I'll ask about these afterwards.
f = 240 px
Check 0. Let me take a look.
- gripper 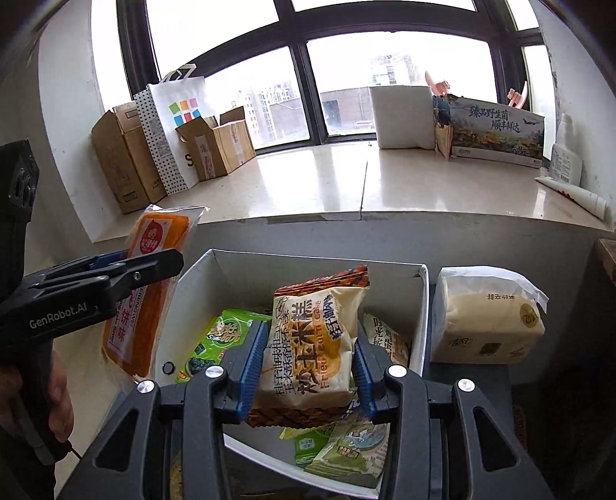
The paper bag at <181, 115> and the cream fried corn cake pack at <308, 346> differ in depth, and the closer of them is the cream fried corn cake pack.
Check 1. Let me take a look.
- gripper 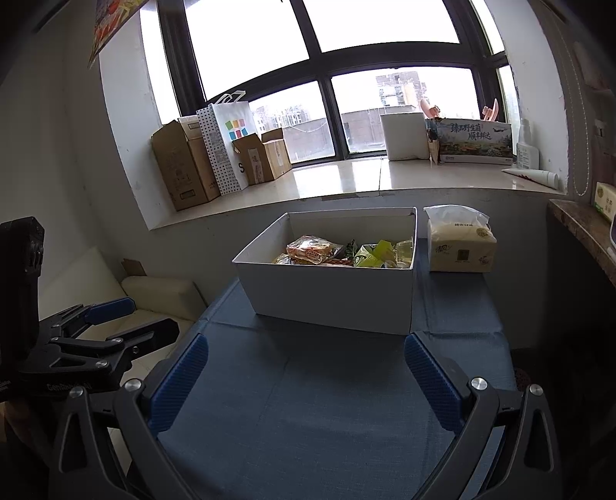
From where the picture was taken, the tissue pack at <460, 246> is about thirty-six centimetres away.
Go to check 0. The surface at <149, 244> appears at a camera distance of fifteen centimetres.
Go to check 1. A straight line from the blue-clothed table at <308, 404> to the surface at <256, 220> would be fifty-one centimetres long.
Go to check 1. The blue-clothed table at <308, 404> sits twenty-seven centimetres from the camera.
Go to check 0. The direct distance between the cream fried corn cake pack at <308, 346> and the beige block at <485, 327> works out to twenty centimetres.
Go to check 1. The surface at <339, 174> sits seventy-three centimetres from the camera.
